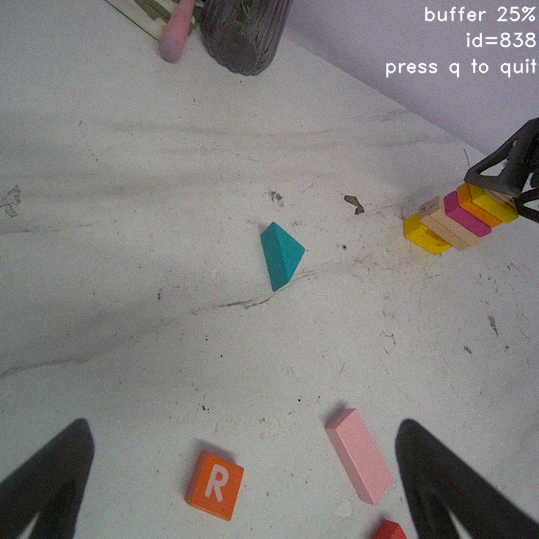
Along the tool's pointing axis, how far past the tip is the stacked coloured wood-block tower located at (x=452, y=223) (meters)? 0.293 meters
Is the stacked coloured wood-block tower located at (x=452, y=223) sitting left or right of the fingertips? right
